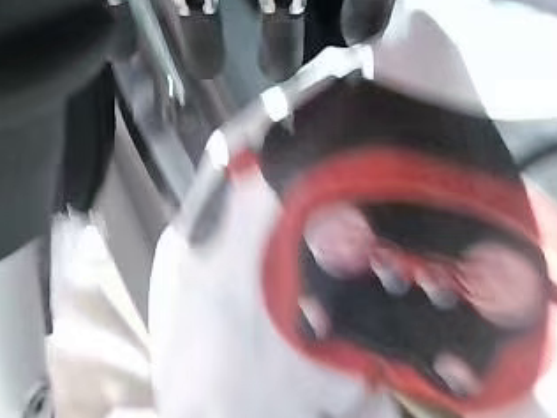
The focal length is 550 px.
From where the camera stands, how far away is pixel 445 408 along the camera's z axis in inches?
5.60

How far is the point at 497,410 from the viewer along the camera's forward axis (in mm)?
140

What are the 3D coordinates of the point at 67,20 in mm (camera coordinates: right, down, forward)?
(-22, -20, 57)

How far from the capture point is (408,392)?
0.474 feet

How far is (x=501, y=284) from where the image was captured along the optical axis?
148mm

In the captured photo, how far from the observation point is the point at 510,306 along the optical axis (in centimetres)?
14.6

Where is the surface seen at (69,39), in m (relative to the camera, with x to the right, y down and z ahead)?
(-0.022, -0.018, 0.057)

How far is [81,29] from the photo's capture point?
0.058 metres

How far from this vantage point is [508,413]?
0.456ft

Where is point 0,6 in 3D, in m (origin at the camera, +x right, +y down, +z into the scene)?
(-0.026, -0.019, 0.050)

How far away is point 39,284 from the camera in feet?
0.255

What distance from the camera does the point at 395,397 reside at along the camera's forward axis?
144mm
